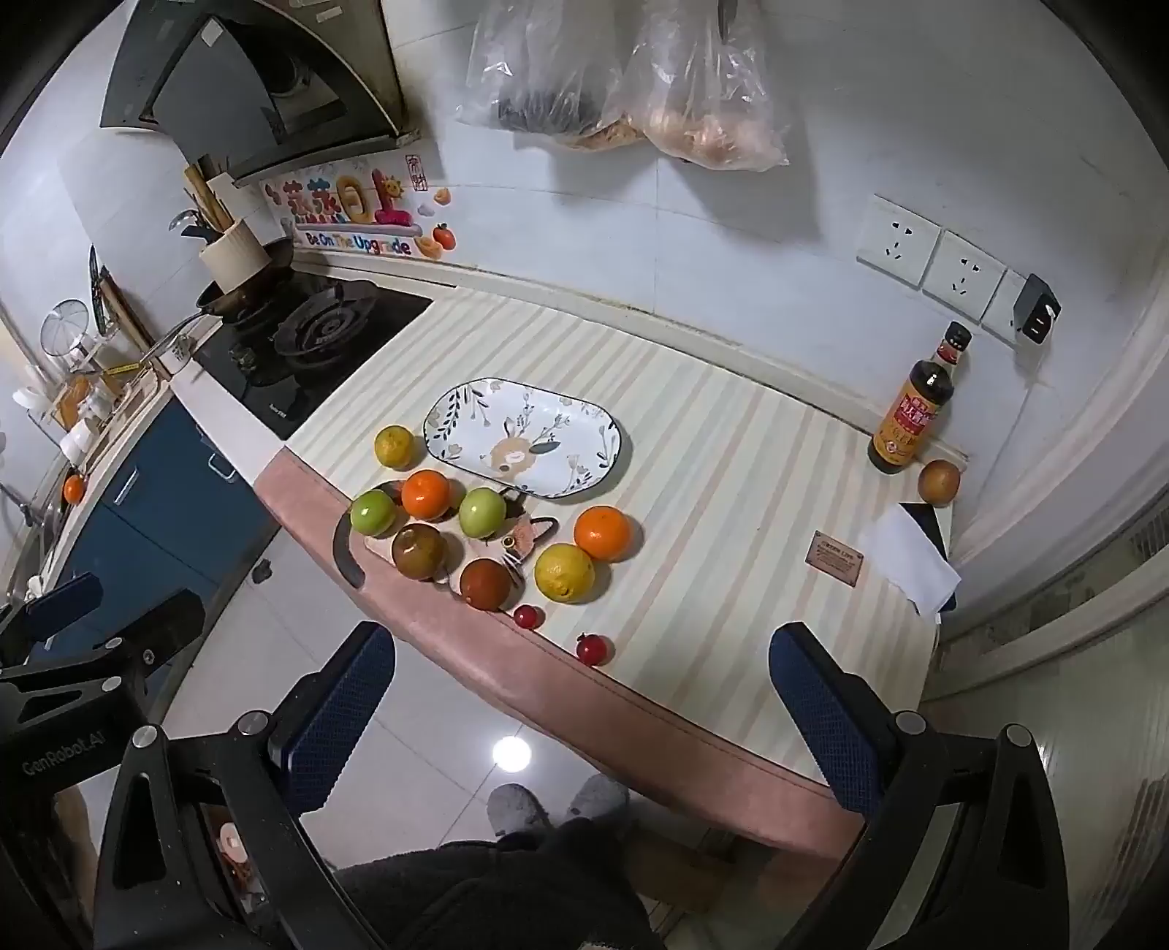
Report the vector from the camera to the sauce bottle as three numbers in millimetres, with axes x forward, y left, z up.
(414, -415, 127)
